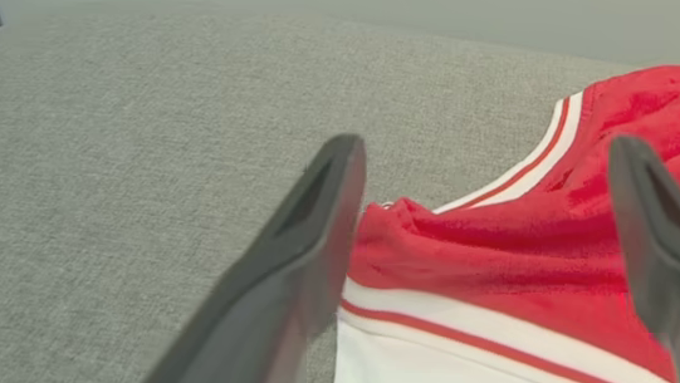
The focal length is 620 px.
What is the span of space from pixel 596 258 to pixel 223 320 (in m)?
0.167

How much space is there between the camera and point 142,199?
0.906ft

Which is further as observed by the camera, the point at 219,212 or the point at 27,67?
the point at 27,67

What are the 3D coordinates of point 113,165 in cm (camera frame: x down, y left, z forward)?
(-1.3, 9.7, 29.5)

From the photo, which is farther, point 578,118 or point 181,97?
point 181,97

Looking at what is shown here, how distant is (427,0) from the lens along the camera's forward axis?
686 millimetres

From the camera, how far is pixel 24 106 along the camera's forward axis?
0.338 m

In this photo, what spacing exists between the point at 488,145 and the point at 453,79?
0.229 ft

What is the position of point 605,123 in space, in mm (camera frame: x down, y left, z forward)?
(-32, -126, 276)

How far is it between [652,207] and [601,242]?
13.1cm

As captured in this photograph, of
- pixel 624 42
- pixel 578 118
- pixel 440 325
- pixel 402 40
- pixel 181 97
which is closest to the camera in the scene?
pixel 440 325

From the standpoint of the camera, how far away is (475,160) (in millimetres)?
287

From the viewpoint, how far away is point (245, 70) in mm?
358

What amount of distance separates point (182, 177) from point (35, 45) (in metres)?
0.177

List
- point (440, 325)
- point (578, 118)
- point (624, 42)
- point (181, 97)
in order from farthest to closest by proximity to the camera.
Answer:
point (624, 42)
point (181, 97)
point (578, 118)
point (440, 325)

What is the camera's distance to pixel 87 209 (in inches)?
10.77

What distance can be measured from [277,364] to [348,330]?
0.146 meters

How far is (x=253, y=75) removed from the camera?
0.353 meters

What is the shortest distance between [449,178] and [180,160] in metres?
0.121

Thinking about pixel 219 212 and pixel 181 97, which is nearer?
pixel 219 212

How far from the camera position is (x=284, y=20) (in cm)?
42.5

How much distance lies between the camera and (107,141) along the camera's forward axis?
1.012ft

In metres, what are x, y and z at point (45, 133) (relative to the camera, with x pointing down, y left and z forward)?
(-0.028, 0.135, 0.316)
